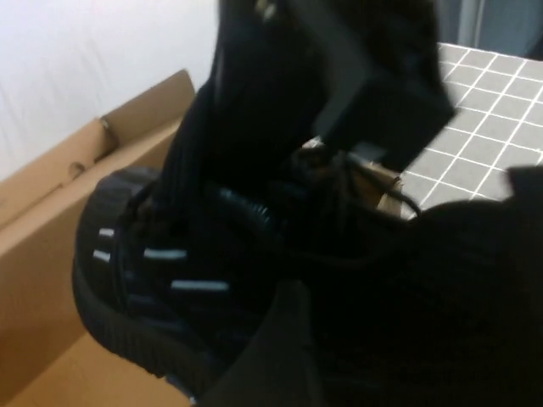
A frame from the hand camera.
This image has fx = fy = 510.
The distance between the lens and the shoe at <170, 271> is 18.3 centimeters.
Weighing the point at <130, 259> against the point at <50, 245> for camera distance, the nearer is the point at <130, 259>.
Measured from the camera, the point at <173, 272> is 18.2 centimeters away.
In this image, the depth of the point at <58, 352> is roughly 44.5 centimeters.
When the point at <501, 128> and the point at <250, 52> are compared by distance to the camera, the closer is the point at <250, 52>.
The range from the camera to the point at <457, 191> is 54.0 centimeters.
